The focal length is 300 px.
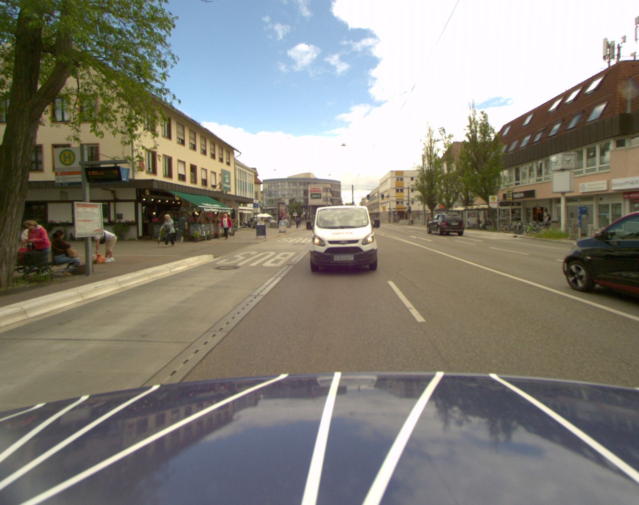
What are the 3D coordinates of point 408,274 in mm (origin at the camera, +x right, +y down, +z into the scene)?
(2591, 599, 8655)

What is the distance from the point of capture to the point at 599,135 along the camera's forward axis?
20777 mm

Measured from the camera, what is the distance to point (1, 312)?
5658 millimetres

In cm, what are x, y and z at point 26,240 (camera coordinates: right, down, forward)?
(-759, -36, 842)

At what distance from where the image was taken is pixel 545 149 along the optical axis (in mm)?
26911

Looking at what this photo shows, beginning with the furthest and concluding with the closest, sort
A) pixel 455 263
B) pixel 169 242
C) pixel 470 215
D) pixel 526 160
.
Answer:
1. pixel 470 215
2. pixel 526 160
3. pixel 169 242
4. pixel 455 263

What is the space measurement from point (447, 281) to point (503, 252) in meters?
6.88

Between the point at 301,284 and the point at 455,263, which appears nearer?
the point at 301,284

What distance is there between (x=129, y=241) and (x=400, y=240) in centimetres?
1698

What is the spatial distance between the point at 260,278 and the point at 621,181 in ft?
86.4

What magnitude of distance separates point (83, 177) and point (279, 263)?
6.20 m

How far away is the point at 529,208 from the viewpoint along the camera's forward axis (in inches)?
1329

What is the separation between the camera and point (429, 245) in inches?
626

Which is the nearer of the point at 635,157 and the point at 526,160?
the point at 635,157

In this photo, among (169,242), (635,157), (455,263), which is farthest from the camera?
(635,157)

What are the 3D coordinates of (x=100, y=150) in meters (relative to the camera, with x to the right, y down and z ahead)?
(-13.49, -6.40, 19.12)

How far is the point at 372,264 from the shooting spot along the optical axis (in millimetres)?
9301

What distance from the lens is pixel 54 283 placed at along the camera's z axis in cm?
819

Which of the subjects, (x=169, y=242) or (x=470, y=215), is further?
(x=470, y=215)

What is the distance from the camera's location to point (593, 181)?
72.2 feet

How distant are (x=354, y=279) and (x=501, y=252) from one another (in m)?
8.06

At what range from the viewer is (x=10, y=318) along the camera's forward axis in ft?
16.9

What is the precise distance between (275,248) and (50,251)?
381 inches
